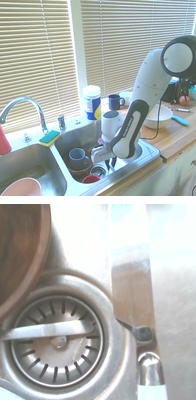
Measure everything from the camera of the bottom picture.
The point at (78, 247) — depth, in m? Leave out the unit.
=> 0.210
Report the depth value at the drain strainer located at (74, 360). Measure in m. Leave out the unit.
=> 0.218
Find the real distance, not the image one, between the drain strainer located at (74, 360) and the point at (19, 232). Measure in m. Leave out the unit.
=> 0.118
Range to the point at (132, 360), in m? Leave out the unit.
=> 0.202
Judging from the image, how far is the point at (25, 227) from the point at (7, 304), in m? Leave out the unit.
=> 0.074
